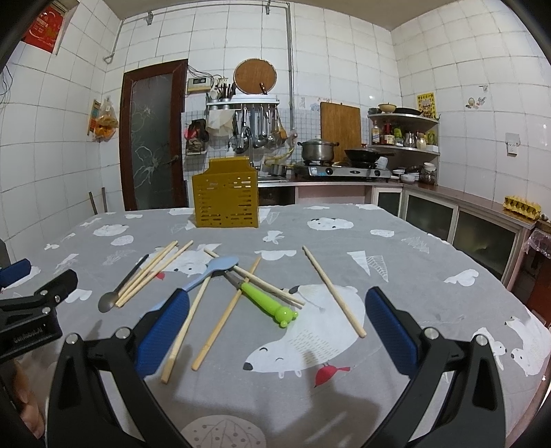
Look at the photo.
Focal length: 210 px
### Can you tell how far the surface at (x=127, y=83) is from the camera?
That's 125.0 centimetres.

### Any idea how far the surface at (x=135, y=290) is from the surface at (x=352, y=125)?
208.7 centimetres

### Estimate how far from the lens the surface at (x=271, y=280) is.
About 28.2 centimetres.

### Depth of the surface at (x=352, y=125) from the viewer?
Looks like 177.8 centimetres.

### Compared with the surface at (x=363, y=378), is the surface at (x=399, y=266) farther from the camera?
Yes

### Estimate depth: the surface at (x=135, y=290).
It's 23.3 centimetres away.

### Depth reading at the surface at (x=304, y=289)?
I'd estimate 26.1 centimetres.

